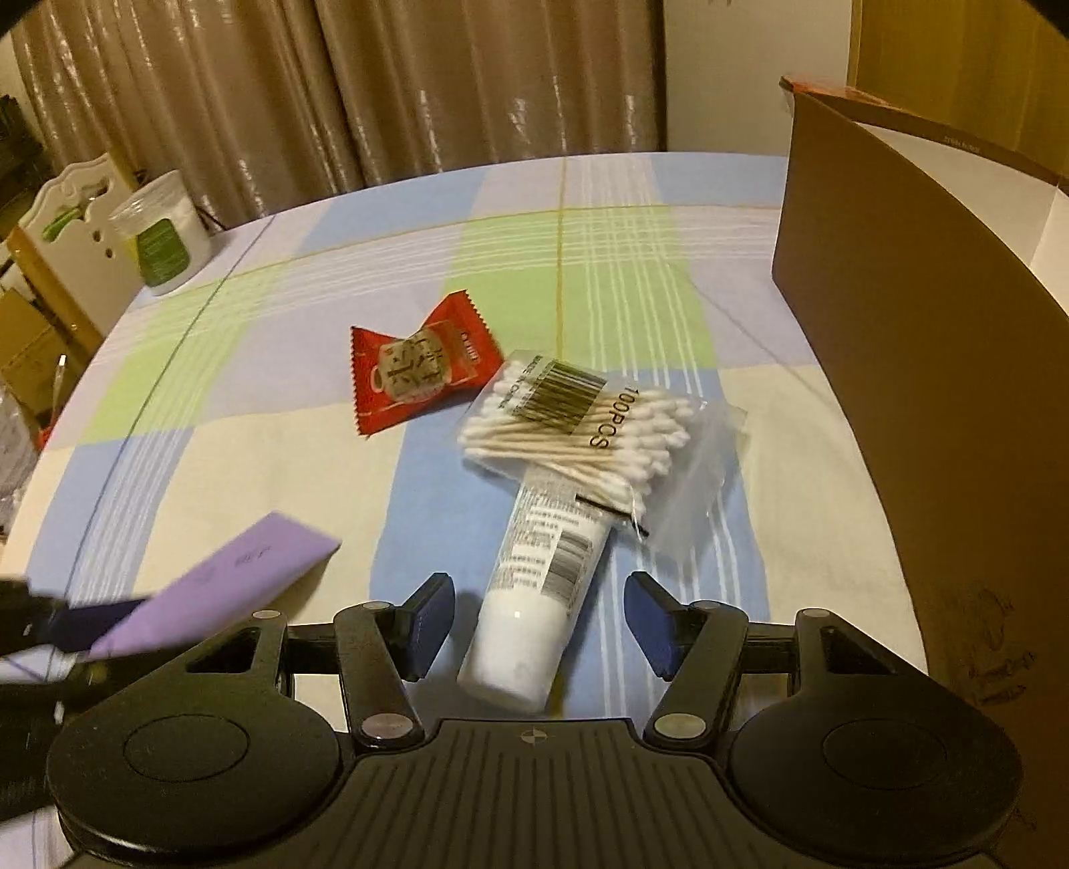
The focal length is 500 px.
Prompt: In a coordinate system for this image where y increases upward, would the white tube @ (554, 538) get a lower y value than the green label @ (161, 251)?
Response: yes

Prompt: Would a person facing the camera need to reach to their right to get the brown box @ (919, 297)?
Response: no

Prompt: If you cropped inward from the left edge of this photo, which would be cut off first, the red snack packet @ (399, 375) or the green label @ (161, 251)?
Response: the green label

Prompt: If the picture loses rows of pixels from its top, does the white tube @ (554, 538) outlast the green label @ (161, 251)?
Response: yes

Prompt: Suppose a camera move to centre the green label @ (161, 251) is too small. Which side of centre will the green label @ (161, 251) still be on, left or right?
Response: left

